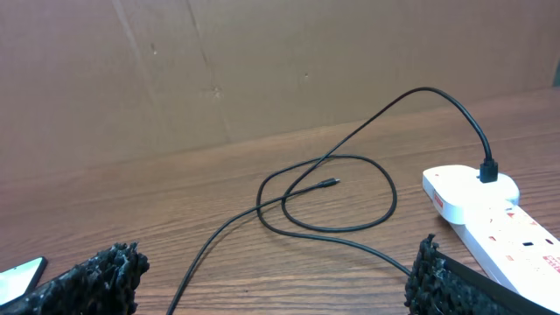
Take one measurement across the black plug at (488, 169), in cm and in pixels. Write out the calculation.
Actual size ≈ 2.2 cm
Edge pixels: (488, 160), (488, 182)
Size in the image = 182 − 160 = 22 px
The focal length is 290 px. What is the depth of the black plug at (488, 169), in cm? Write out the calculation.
Distance = focal length × actual size / size in the image = 290 × 2.2 / 22 = 29.0 cm
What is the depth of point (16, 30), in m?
0.570
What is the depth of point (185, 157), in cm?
62.8
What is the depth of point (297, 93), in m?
0.589
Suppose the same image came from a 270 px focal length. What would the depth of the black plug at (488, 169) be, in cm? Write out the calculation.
Distance = focal length × actual size / size in the image = 270 × 2.2 / 22 = 27.0 cm
